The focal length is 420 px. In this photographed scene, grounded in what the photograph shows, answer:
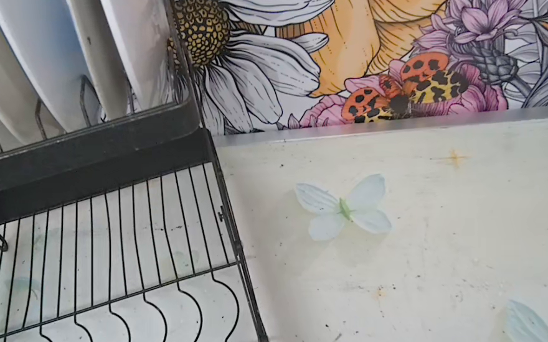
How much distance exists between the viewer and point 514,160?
1.636ft

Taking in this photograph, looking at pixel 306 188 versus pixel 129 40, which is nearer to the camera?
pixel 129 40

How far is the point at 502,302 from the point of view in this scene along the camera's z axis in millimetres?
384

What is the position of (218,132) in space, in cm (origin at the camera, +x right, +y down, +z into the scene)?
(-8.2, -4.6, 60.5)

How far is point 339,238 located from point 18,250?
363mm

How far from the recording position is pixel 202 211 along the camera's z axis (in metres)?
0.474

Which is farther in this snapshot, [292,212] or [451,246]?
[292,212]

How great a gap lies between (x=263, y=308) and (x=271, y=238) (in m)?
0.080

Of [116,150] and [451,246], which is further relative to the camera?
[451,246]

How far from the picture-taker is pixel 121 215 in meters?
0.481

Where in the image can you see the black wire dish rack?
[78,163]

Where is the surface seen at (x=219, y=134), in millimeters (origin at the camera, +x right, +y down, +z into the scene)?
(-80, -43, 604)

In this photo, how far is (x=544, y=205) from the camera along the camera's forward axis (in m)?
0.453

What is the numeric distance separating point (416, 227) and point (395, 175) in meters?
0.073

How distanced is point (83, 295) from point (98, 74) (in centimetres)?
29.4

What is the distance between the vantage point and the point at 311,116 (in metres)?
0.588

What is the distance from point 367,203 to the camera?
18.75 inches

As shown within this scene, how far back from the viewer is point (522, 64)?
1.780 ft
